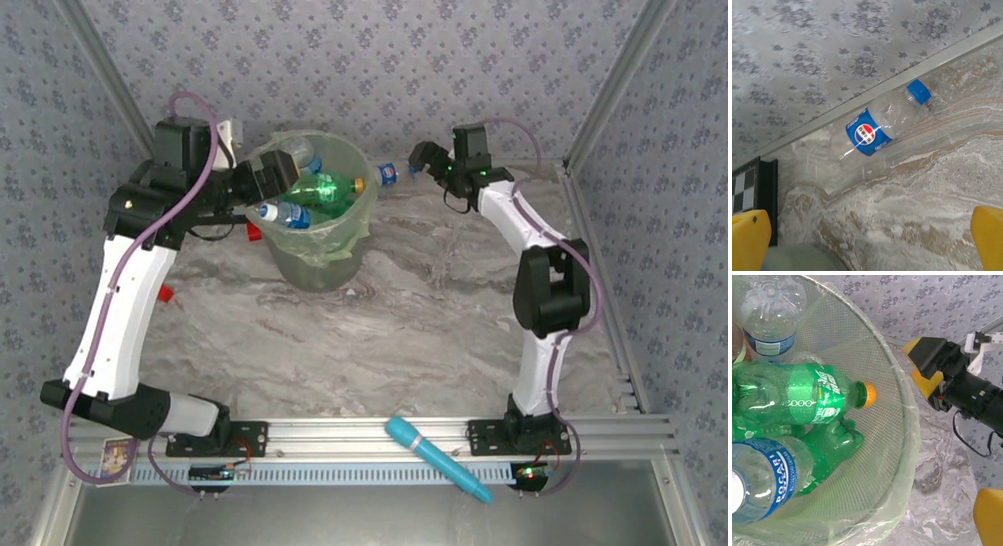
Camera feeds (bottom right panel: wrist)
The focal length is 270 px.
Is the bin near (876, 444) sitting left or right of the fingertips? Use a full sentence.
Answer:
In this image, the bin near (876, 444) sits on the gripper's right.
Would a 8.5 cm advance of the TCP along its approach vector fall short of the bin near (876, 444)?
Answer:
Yes
